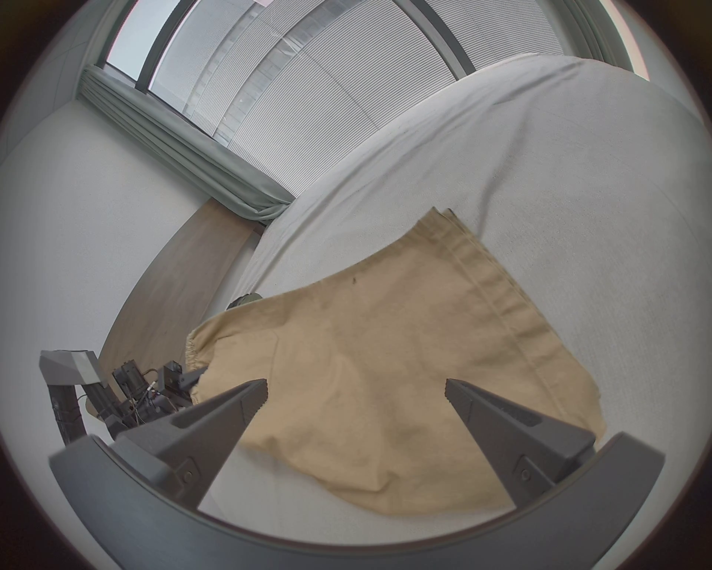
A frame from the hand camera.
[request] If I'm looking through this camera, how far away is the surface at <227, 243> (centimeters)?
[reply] roughly 107.6 centimeters
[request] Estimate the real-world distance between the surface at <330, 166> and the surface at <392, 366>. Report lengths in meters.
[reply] roughly 1.296 meters
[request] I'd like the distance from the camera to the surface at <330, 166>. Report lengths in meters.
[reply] roughly 1.122 meters
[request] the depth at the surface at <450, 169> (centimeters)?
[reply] roughly 25.5 centimeters
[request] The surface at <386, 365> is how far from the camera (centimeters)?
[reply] roughly 15.5 centimeters
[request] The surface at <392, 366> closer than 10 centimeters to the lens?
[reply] nope
